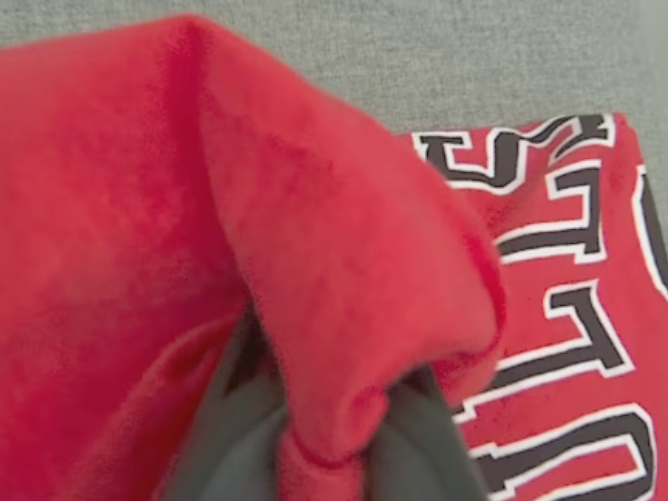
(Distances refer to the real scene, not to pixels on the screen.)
Input: What's the distance between the point at (579, 328) and the point at (497, 13)? Roughly is fine.
Output: Around 0.11 m.
Input: how about the point at (558, 218), is it farther than 0.4 m from the camera
(Y/N)
Output: N.
Input: What is the depth value of the point at (586, 269)? Roughly is fine.
Output: Around 0.21 m.
Input: please estimate depth for the point at (497, 13)
Roughly is fine.
Output: Around 0.25 m.
